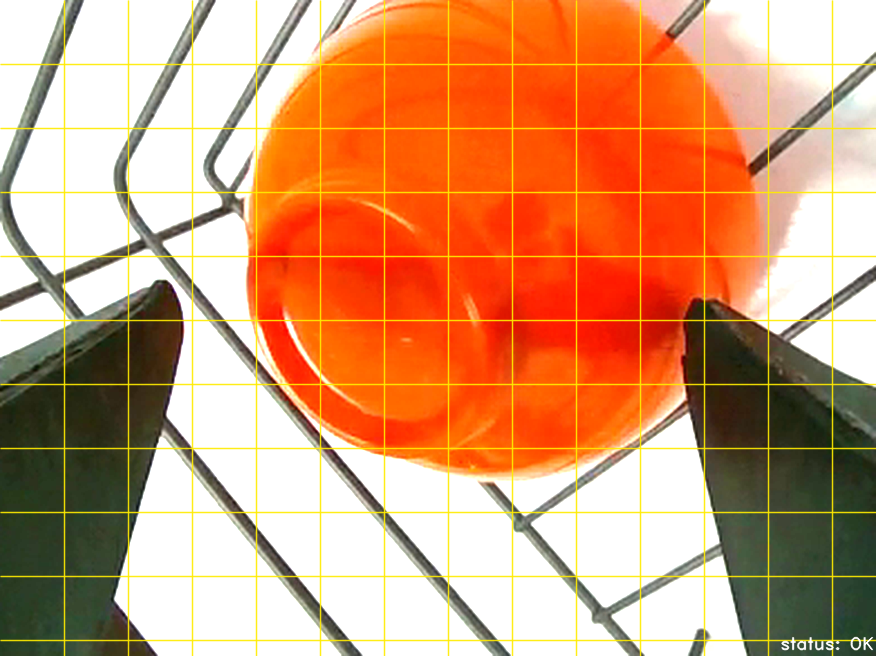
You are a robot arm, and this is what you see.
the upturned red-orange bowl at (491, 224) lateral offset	0.4 in right
